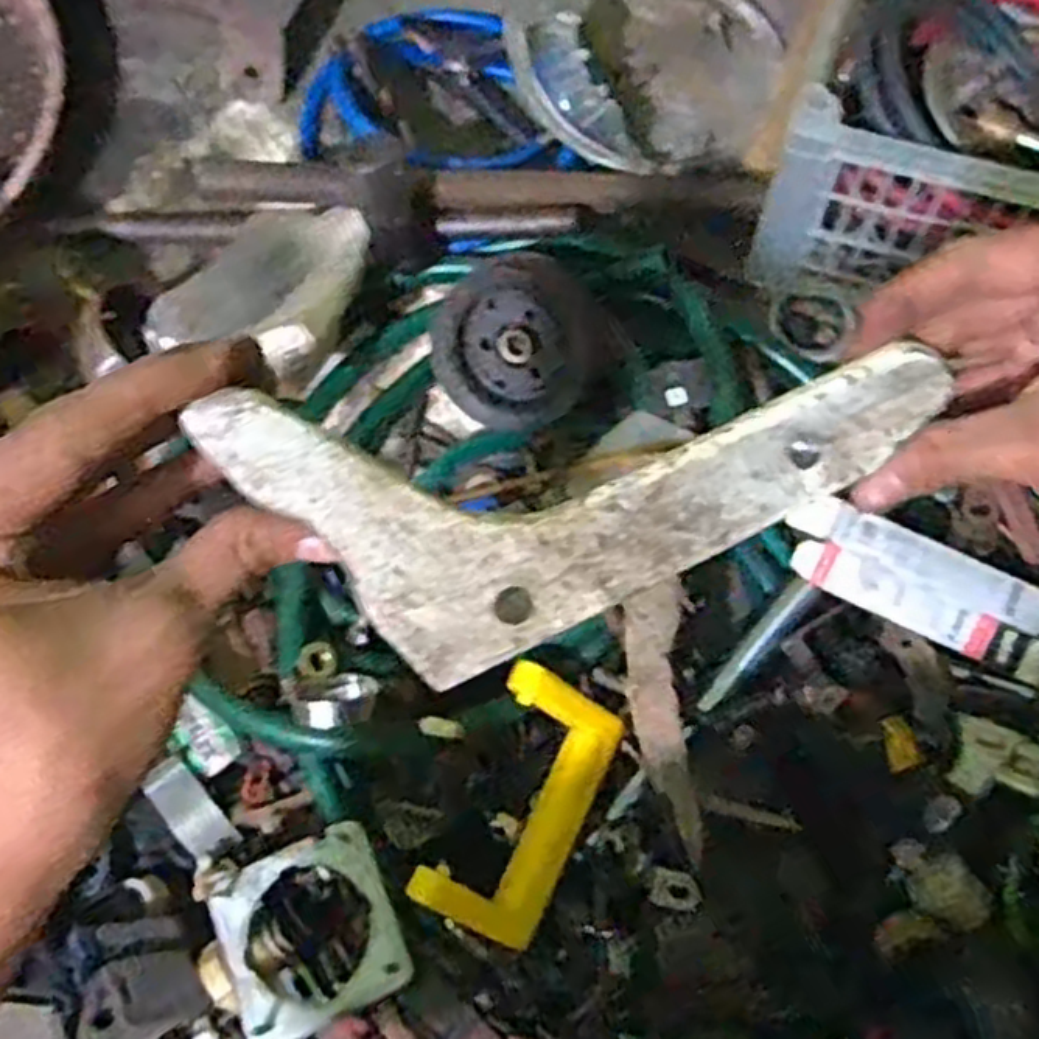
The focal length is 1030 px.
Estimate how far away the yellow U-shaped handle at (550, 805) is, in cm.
54.7
